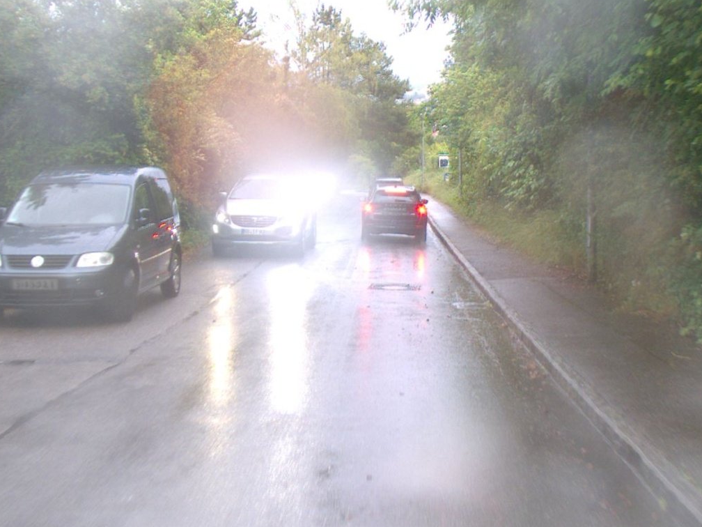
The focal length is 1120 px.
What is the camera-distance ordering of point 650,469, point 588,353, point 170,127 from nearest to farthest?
point 650,469 → point 588,353 → point 170,127

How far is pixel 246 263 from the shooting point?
2206 centimetres

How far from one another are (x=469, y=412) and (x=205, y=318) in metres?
6.23

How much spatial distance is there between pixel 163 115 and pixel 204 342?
1058cm

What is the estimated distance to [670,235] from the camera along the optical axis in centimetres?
1183

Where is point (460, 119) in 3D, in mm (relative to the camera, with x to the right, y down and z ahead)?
(3301, -4108, 33479)

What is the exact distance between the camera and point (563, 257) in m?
19.9

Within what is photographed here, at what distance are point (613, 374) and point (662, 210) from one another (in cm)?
353

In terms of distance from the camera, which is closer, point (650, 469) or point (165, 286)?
point (650, 469)

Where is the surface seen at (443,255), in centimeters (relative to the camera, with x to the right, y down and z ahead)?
(216, -18, 2629)

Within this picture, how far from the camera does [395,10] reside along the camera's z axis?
35.7 feet

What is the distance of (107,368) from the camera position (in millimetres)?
9948

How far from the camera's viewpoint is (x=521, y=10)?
11.1m

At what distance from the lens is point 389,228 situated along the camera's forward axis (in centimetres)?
2894

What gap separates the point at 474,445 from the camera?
6.81 meters

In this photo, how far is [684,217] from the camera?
11.3 metres

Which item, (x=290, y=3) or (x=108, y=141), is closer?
(x=108, y=141)

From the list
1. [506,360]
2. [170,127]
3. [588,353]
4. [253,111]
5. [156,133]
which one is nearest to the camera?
[588,353]

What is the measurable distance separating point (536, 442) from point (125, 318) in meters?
7.57

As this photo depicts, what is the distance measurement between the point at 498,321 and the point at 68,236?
202 inches

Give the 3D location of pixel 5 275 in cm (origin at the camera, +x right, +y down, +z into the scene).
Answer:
(-386, 11, 1295)

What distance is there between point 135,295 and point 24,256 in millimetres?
1325

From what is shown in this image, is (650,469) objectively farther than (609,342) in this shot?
No
